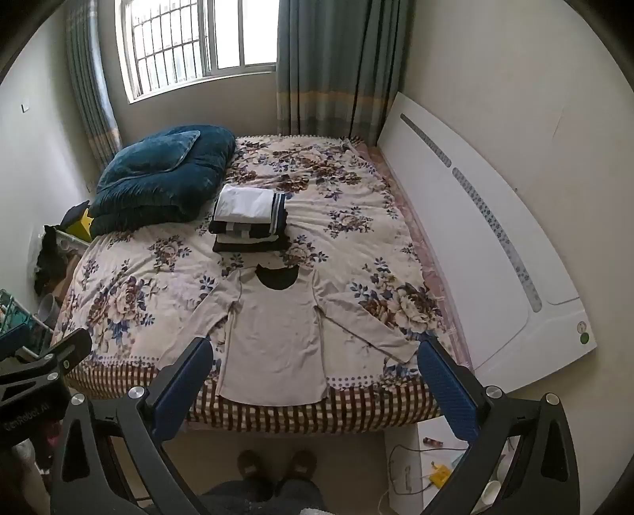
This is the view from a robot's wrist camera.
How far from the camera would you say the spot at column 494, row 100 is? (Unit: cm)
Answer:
58.6 cm
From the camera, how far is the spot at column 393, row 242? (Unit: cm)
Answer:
89.8 cm
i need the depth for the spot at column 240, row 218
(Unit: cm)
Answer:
82.5 cm
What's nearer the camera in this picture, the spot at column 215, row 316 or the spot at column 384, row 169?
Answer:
The spot at column 215, row 316
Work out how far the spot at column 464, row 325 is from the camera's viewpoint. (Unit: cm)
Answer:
80.4 cm
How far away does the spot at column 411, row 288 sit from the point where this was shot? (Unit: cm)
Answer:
77.0 cm
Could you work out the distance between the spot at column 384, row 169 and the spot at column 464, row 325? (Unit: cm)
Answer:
95.0 cm
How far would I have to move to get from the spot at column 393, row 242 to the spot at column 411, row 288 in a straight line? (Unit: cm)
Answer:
21.1 cm
